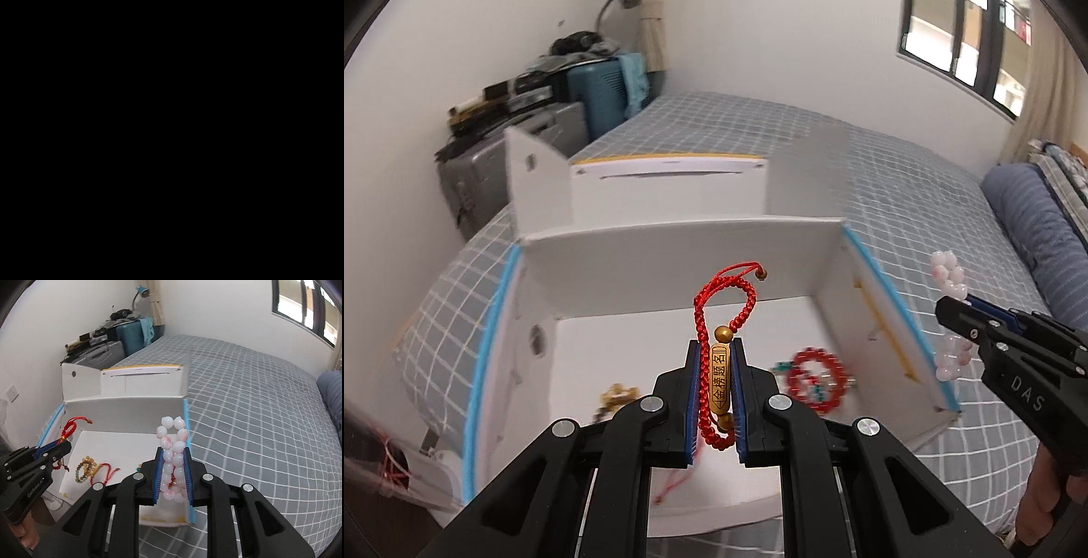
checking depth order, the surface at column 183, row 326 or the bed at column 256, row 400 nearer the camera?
The bed at column 256, row 400 sits closer.
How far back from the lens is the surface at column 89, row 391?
About 0.401 m from the camera.
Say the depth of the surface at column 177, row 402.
Its depth is about 0.274 m.
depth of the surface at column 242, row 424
I'd estimate 0.371 m.
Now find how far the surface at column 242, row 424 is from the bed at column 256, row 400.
Close to 0.191 m.
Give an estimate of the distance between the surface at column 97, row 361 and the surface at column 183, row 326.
About 0.820 m, straight-line.
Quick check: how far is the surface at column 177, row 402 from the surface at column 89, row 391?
Somewhere around 0.348 m.
